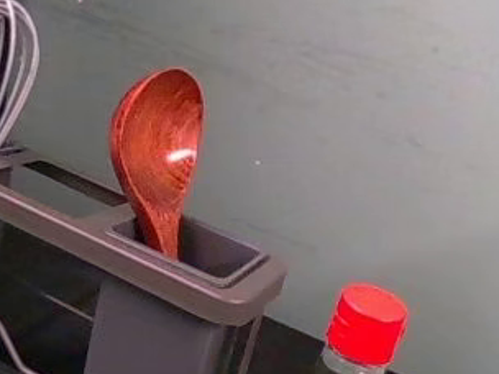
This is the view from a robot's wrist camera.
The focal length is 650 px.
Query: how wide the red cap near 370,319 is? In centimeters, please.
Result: 2.8 cm
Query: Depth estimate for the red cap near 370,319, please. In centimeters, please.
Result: 25.9 cm
